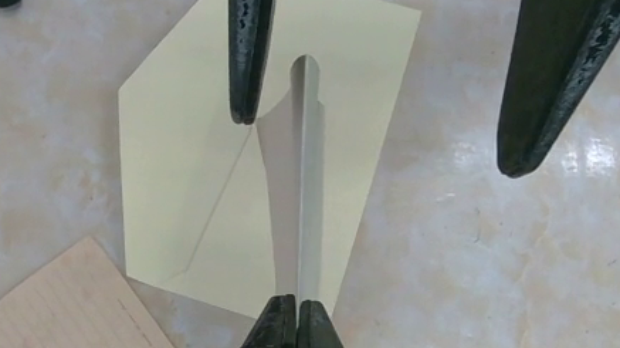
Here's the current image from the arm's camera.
how much further forward from the fingertips to the envelope seen at x=182, y=168
1: 12.6 cm
2: 20.2 cm
3: 7.8 cm

2

State whether the envelope seen at x=182, y=168 appears left or right of the gripper.
1: left
2: right

1

